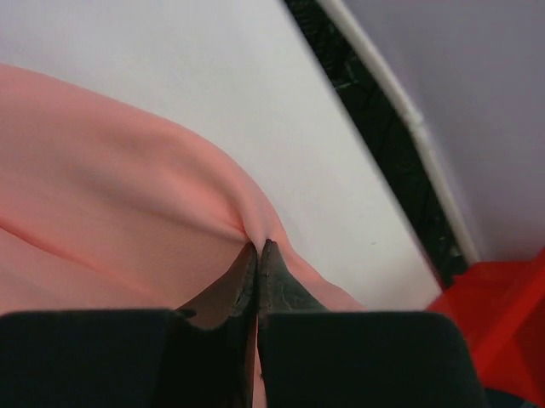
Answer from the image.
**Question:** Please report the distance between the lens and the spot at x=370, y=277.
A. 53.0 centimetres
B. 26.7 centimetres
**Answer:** B.

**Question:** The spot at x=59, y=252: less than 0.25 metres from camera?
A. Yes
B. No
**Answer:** A.

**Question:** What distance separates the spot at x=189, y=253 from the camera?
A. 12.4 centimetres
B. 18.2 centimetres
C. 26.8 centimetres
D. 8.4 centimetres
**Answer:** B.

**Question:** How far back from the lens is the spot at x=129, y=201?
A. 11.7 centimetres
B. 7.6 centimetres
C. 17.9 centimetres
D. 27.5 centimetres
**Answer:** C.

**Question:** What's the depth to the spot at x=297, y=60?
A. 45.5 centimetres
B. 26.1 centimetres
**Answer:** B.

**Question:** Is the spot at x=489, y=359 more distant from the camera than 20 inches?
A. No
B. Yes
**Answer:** A.

